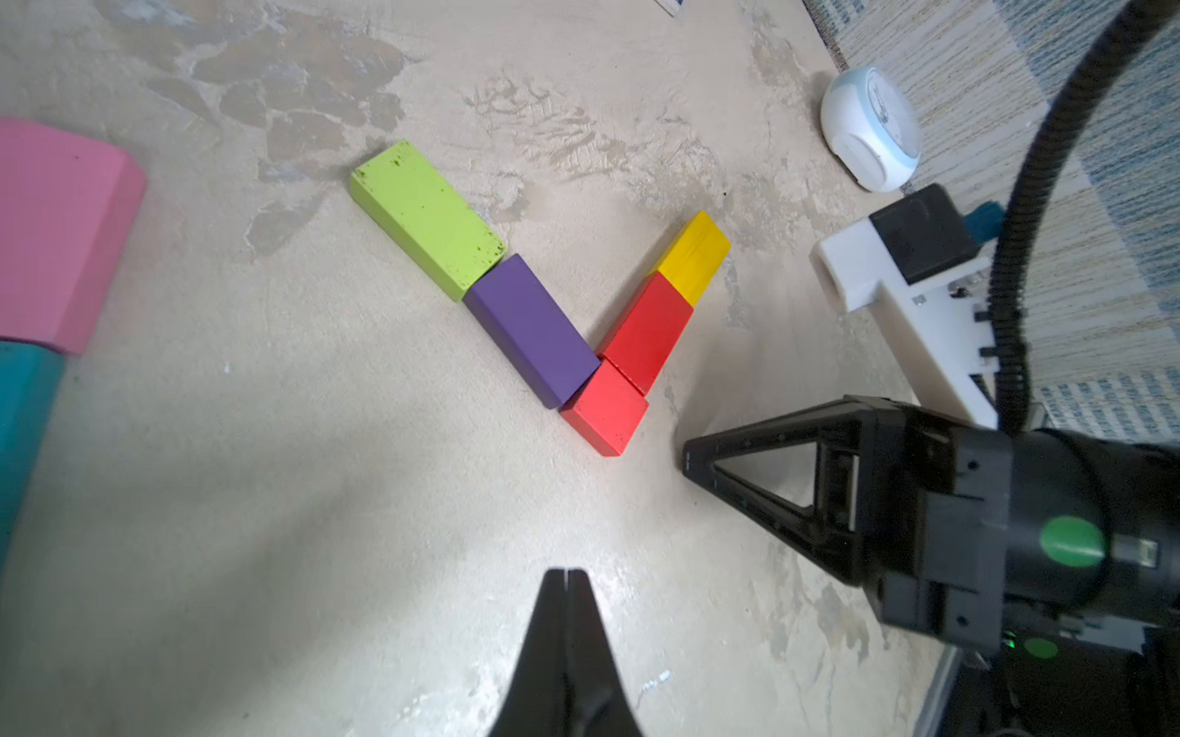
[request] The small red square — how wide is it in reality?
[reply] Around 1.2 in.
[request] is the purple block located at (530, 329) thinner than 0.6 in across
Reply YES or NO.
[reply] NO.
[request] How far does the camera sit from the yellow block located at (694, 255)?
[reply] Around 9.8 in.
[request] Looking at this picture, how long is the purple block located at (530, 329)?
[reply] Around 2.5 in.
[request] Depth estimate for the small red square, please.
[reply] Around 7.3 in.
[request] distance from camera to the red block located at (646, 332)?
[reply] Around 8.3 in.
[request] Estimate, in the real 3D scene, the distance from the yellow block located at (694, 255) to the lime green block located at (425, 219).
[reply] Around 6.1 in.
